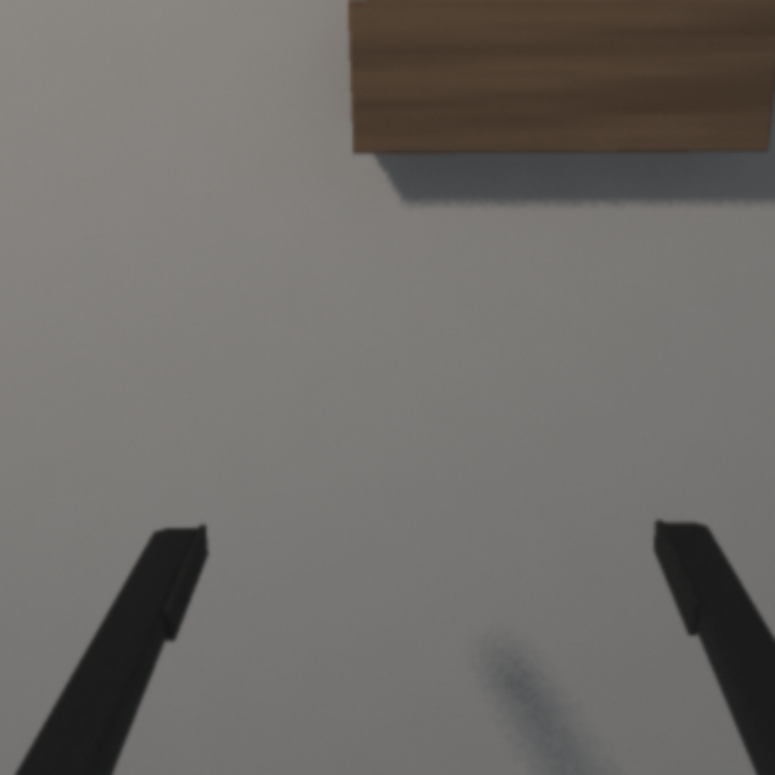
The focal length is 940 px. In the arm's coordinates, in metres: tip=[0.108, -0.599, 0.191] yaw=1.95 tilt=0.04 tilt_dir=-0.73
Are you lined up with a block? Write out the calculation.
Block: pixel (564, 73)
Spot straight below the gripper: (442, 311)
Gap right in the picture ≈ 0.026 m
Gap up in the picture ≈ 0.059 m
Picture right, in the arm's axes = (cos(yaw), sin(yaw)) = (cos(1.95), sin(1.95)) = (-0.370, 0.929)
Picture up, in the arm's axes = (-sin(yaw), cos(yaw)) = (-0.929, -0.370)
Move = gap right × picture right + gap up × picture up = 0.026 × (-0.370, 0.929) + 0.059 × (-0.929, -0.370) = (-0.064, 0.002) m
Target = tip + move = (0.108, -0.599) + (-0.064, 0.002) = (0.044, -0.597) m
Distance to move = √((-0.064)² + 0.002²) = 0.064 m
Lined up (within 0.02 m)? 0.064 ≥ 0.02, so no
